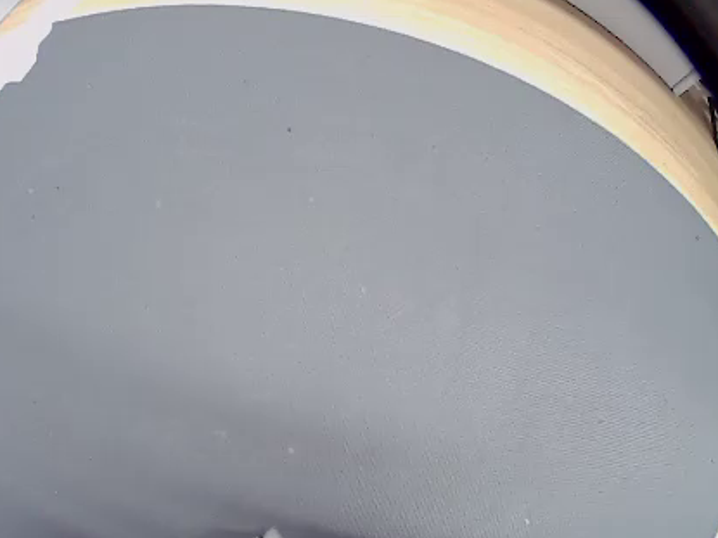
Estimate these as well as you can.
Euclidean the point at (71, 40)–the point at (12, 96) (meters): 0.03
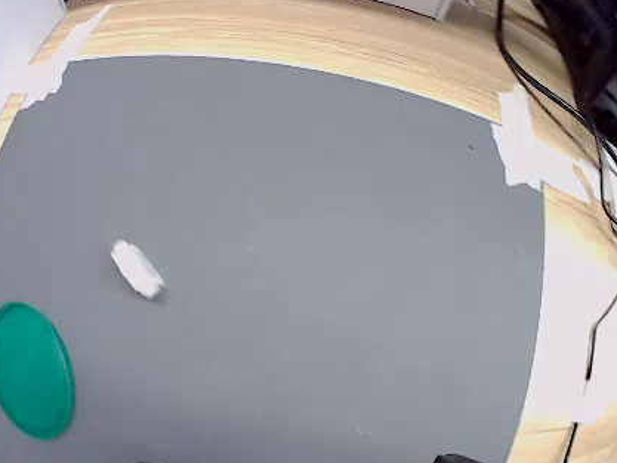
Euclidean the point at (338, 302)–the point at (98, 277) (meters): 0.13
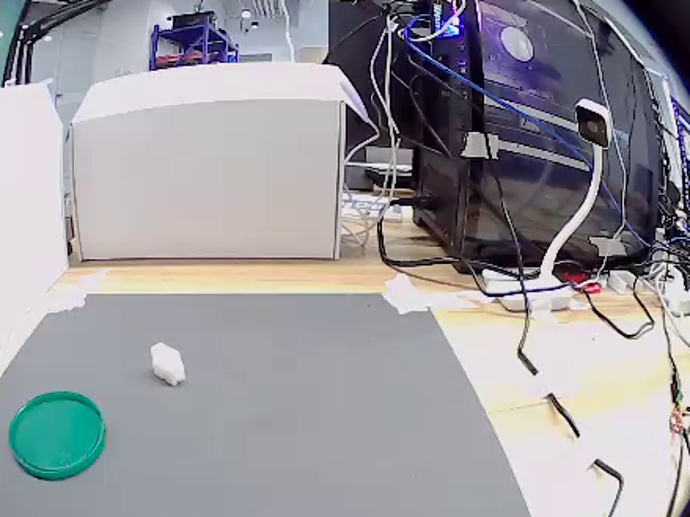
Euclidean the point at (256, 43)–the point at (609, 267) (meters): 4.94
